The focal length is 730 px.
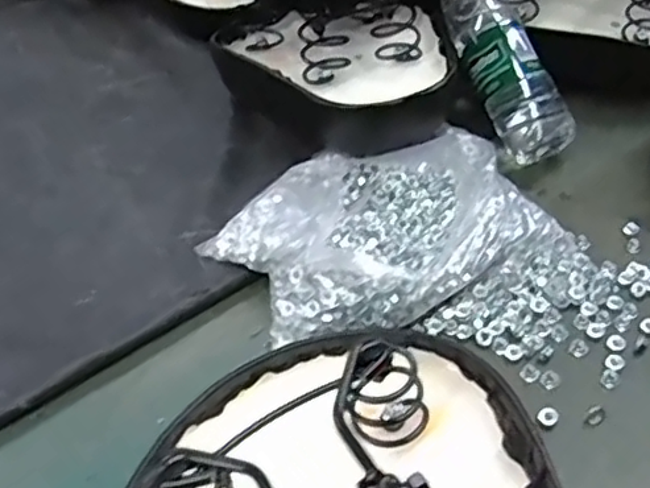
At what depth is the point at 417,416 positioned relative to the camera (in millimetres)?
425

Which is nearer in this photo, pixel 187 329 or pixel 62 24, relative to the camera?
pixel 187 329

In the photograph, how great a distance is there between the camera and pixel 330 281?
0.519m

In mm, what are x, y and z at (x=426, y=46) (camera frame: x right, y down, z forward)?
(93, -181, 655)

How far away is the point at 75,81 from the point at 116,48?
0.251 feet

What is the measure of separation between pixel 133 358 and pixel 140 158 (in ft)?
0.746

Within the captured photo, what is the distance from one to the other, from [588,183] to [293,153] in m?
0.282

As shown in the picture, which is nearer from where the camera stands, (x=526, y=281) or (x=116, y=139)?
(x=526, y=281)

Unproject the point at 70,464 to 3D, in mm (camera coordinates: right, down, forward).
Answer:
(-158, 138, 498)

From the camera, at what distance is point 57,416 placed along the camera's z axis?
1.721 feet

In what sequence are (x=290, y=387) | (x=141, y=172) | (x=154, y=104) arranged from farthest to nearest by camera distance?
(x=154, y=104) > (x=141, y=172) > (x=290, y=387)

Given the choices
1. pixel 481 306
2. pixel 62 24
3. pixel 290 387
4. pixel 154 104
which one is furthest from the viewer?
pixel 62 24

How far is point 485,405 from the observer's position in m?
0.413

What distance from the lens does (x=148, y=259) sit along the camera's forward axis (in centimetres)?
61.4

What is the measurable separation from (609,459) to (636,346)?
90 mm

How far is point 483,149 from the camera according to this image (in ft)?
2.014

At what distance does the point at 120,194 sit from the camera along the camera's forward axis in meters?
0.673

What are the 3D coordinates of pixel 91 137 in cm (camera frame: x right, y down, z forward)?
(-22.4, -10.5, 73.9)

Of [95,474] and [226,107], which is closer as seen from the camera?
[95,474]

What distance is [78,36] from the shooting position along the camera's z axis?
895mm

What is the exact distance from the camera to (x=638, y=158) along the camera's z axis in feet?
2.033

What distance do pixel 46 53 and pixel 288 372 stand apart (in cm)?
58.4

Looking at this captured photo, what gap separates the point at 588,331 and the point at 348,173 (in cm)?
23.6
